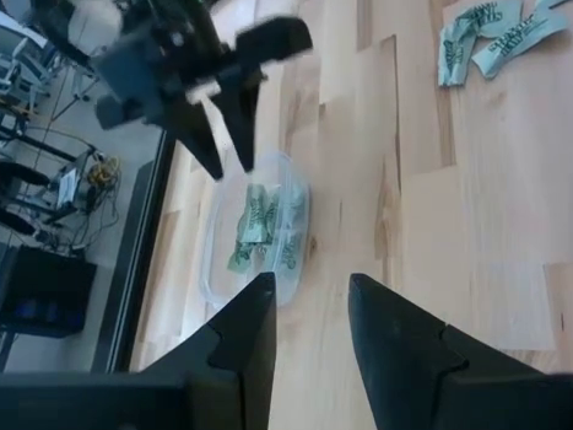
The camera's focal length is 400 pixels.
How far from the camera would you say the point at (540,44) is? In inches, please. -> 11.1 inches
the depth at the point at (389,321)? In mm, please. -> 77 millimetres
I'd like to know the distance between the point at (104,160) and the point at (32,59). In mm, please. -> 1825 millimetres
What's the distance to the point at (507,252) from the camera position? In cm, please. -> 25.1 centimetres
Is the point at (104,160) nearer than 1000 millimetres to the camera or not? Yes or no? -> no
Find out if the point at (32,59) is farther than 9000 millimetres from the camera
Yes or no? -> no
